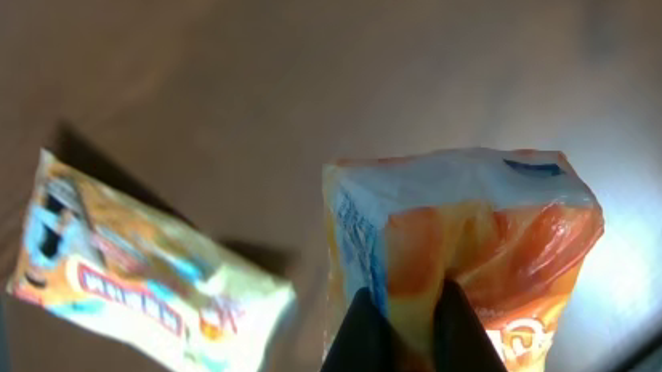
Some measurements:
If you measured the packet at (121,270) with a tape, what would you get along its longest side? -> 19.7 centimeters.
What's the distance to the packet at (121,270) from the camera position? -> 36.1 centimeters.
